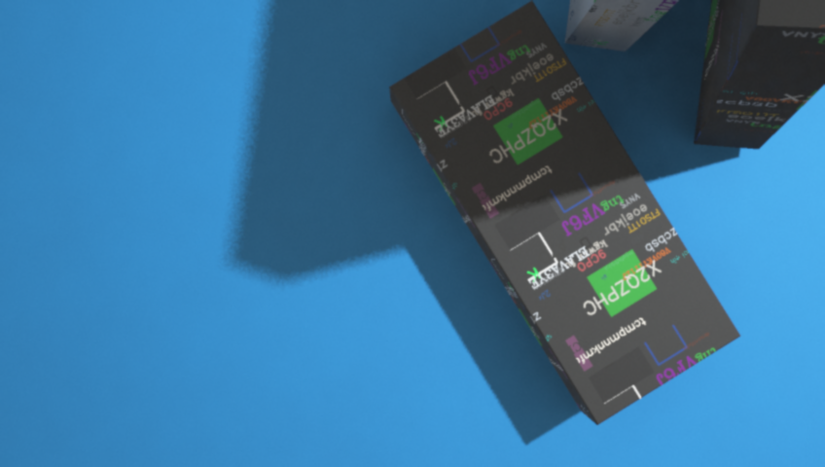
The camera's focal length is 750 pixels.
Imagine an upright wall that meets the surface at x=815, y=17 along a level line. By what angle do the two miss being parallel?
74°.
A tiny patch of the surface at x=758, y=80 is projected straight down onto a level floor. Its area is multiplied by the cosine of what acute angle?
90°.
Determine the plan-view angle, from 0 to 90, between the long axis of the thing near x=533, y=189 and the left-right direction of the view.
59°.
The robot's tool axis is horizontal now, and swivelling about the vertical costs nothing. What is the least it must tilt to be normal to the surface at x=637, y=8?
0°.
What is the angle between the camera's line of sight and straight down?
2°.
